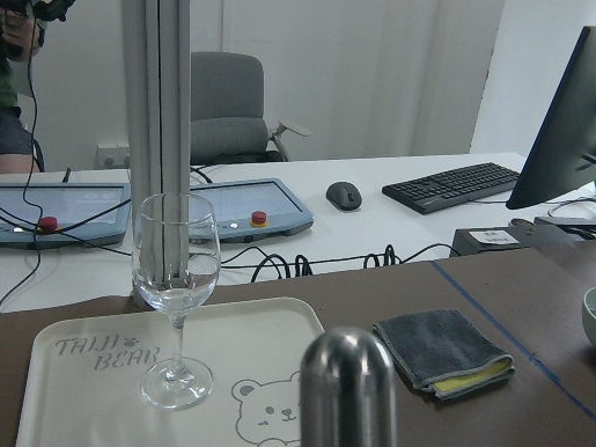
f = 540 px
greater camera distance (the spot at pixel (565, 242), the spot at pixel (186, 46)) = spot at pixel (565, 242)
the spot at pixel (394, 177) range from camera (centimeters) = 142
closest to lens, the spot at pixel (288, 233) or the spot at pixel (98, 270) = spot at pixel (98, 270)
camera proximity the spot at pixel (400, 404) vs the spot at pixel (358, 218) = spot at pixel (400, 404)
